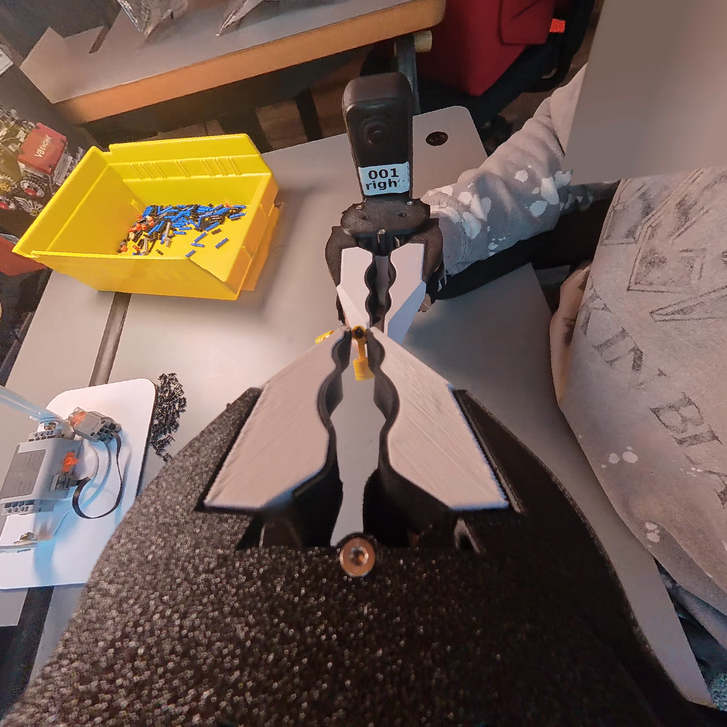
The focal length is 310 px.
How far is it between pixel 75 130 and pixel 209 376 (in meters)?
0.47

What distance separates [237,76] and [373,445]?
583 mm

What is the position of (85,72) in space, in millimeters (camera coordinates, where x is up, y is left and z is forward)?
(486, 463, 509)

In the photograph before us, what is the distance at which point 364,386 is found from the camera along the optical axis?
1.167ft

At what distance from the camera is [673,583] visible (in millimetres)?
249

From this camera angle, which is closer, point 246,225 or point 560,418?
point 560,418

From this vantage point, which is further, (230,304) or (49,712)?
(230,304)

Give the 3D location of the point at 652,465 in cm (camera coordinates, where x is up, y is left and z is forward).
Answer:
(-7.6, -21.5, 22.7)

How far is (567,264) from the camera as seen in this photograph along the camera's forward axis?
0.39m

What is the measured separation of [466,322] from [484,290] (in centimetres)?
5.1

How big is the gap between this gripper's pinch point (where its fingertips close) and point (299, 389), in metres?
0.06

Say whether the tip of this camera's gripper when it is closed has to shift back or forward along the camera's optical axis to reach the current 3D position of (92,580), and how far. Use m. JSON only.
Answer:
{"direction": "back", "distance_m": 0.096}

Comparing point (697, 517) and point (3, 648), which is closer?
point (697, 517)

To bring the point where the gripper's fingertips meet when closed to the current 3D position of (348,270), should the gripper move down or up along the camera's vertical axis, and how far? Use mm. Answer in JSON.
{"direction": "up", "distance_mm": 54}

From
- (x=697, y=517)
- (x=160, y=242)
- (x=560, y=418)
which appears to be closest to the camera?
(x=697, y=517)

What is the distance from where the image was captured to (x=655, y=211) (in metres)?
0.22

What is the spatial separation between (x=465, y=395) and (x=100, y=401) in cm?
49.4

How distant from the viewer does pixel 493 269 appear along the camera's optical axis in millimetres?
372

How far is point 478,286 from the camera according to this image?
37.7 cm

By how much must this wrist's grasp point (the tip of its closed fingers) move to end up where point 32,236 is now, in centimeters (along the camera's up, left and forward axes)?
(16.0, 45.4, 26.6)

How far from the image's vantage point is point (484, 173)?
331 millimetres

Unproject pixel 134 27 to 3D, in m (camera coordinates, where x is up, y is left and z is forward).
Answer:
(0.606, 0.413, 0.551)

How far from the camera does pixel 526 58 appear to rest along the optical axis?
81.4 cm

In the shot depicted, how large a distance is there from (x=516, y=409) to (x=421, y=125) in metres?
0.50

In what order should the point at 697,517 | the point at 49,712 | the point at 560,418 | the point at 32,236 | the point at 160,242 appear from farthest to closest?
1. the point at 160,242
2. the point at 32,236
3. the point at 560,418
4. the point at 697,517
5. the point at 49,712

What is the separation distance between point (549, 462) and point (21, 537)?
0.55 meters

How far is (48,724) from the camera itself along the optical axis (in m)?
0.04
